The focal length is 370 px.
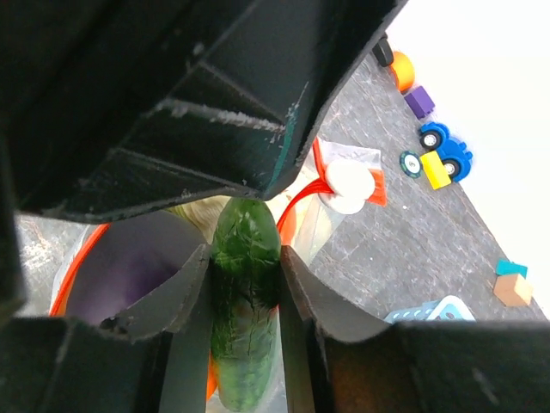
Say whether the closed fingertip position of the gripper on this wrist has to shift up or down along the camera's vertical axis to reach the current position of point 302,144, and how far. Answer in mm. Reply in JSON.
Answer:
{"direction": "up", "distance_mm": 33}

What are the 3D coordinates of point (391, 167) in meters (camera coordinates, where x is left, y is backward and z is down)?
(-0.155, -0.508, -0.052)

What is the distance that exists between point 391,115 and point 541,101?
174 millimetres

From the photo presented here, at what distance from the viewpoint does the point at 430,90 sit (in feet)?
1.87

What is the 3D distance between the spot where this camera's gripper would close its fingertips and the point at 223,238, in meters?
0.03

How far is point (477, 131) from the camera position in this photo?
1.788ft

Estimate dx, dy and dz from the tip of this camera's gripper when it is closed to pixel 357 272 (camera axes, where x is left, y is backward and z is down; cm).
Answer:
(-10.6, -28.4, 5.8)

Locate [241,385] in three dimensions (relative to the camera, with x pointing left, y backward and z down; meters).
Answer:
(0.015, -0.156, 0.076)

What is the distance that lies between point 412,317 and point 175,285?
341mm

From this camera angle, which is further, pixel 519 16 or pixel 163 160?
pixel 519 16

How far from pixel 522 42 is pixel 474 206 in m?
0.22

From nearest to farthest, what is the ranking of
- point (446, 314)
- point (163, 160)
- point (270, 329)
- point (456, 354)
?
point (456, 354) < point (163, 160) < point (270, 329) < point (446, 314)

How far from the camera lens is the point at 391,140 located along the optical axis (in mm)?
524

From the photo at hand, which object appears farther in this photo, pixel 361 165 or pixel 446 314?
pixel 446 314

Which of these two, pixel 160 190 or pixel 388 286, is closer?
pixel 160 190

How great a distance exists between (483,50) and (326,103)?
1.711 ft

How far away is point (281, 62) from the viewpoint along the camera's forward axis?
0.06 meters

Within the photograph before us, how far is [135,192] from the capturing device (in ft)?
0.21

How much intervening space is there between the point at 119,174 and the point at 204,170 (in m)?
0.02

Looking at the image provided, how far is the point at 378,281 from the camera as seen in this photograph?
0.44 m

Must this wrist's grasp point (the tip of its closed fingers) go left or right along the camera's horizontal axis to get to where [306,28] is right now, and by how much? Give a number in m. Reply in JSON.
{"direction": "right", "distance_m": 0.017}

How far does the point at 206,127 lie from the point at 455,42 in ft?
1.82

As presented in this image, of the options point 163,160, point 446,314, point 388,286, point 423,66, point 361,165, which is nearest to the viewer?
point 163,160

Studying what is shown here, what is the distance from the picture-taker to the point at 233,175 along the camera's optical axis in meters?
0.09

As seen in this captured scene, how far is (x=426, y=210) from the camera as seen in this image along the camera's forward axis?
1.686 ft

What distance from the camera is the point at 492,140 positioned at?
0.54 metres

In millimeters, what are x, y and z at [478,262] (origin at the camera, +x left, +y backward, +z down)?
(-278, -528, 77)
